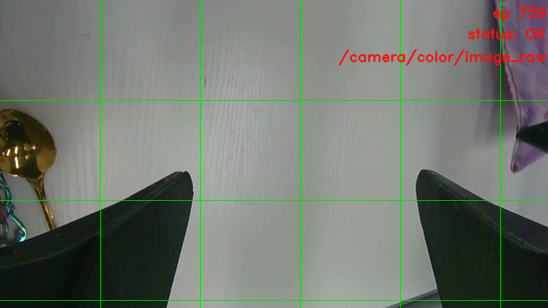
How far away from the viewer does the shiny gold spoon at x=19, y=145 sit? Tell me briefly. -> I'd say 9.2 inches.
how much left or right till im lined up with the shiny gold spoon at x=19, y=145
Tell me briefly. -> It's 6.7 inches left.
